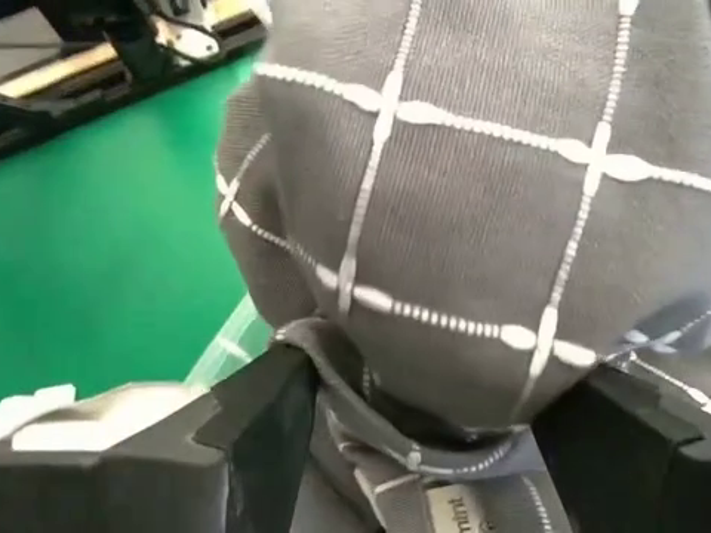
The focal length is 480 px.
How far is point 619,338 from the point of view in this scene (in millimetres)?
73

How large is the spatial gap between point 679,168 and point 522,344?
0.117 ft

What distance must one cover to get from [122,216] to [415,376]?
0.480m

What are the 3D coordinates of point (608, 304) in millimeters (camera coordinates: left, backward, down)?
(-39, -72, 6)

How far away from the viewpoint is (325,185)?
0.077 metres

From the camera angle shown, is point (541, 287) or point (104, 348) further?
point (104, 348)

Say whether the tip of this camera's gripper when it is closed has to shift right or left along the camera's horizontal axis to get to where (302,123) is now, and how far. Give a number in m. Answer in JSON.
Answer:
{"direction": "left", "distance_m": 0.023}

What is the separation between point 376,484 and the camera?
114 millimetres

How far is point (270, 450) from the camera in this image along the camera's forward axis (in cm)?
7.2

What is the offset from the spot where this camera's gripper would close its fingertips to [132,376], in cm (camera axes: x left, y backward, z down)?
(19.0, -27.5, 6.8)

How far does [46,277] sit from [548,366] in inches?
20.00

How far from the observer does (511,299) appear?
7.4cm

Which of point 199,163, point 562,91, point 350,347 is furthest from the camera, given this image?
point 199,163

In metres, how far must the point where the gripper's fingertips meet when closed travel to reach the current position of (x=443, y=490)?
0.035

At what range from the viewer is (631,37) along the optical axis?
71 mm

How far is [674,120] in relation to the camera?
70 millimetres

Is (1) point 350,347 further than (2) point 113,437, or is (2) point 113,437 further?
(2) point 113,437

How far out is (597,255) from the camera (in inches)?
2.81

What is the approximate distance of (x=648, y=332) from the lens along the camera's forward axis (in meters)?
0.075

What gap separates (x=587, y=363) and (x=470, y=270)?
2.4 centimetres

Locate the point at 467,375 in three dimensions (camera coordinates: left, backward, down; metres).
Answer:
(-0.019, -0.079, 0.018)

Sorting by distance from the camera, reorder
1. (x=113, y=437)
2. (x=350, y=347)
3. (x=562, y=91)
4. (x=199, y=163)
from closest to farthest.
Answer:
(x=562, y=91)
(x=350, y=347)
(x=113, y=437)
(x=199, y=163)

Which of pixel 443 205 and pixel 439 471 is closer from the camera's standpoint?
pixel 443 205

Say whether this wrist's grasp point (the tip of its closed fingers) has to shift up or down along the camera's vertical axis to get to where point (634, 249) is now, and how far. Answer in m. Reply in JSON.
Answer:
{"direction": "up", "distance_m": 0.021}

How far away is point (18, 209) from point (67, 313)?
0.594 feet

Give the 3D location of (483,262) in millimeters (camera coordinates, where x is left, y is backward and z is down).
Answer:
(-20, -73, -1)
